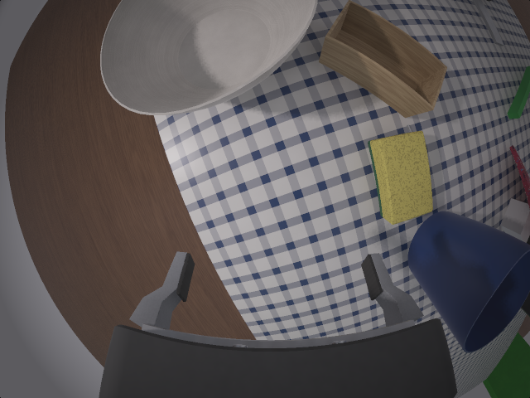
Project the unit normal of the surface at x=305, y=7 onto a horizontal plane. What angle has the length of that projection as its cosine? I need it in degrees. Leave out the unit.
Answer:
20
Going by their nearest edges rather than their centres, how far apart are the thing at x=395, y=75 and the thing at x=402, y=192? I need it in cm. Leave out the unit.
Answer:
1.7
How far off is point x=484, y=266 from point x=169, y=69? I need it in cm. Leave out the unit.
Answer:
36.2
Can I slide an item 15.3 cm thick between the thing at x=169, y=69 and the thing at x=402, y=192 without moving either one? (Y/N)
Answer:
N
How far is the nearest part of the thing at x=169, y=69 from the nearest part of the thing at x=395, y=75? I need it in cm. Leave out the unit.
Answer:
2.0
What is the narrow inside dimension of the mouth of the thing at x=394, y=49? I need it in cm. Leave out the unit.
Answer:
5.2
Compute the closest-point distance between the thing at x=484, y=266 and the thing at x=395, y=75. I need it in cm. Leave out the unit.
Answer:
11.8
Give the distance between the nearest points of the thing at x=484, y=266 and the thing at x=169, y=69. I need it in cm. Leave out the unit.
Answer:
21.2
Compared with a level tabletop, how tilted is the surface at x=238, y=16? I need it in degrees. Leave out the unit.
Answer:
0
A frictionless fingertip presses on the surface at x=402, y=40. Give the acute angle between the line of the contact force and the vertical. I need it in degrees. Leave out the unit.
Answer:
90
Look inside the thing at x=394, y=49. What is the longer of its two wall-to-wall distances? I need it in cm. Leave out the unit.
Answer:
10.8
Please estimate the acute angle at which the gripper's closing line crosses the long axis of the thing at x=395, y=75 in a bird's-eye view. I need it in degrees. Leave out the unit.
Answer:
27
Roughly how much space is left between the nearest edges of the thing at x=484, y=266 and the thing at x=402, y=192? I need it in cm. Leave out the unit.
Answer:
2.3
